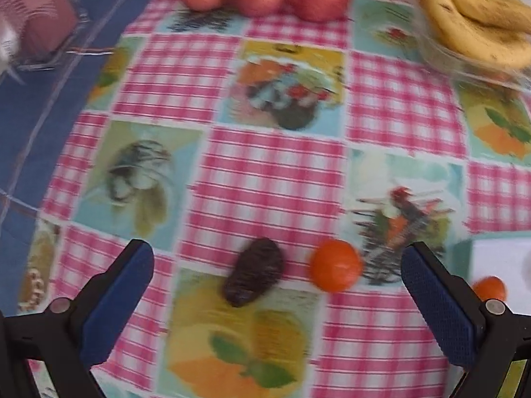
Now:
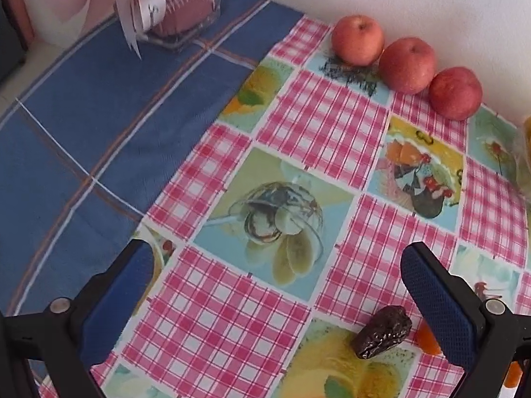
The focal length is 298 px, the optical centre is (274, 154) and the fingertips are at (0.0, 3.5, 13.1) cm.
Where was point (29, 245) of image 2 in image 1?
out of view
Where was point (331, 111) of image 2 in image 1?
[178, 60]
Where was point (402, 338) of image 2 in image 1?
[278, 274]
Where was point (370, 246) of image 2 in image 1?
[228, 178]
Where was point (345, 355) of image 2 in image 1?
[223, 305]
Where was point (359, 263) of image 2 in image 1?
[217, 199]
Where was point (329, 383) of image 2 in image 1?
[214, 340]
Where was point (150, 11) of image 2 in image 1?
[4, 46]
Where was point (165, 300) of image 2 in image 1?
[62, 278]
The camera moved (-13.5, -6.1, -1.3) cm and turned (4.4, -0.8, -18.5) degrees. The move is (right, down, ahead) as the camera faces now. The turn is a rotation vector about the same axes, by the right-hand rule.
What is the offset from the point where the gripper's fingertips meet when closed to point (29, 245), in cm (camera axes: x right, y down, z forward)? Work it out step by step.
Match in image 1: out of view, so can't triangulate
Depth ≈ 21.6 cm
Right of the camera ≈ -24.9 cm
Down from the camera ≈ 9.2 cm
From the fingertips = (right, down, depth) - fingertips = (-24.9, 9.2, 21.6) - (0.0, 3.5, 13.1) = (-24.9, 5.7, 8.5) cm
Between the fingers? no
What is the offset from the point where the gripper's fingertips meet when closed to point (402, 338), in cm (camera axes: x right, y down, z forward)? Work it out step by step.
Match in image 1: (278, 274)
Lens distortion: too large to triangulate
Depth ≈ 19.4 cm
Right of the camera ≈ 10.5 cm
Down from the camera ≈ 15.1 cm
From the fingertips = (right, down, depth) - fingertips = (10.5, 15.1, 19.4) - (0.0, 3.5, 13.1) = (10.5, 11.6, 6.3) cm
Between the fingers? no
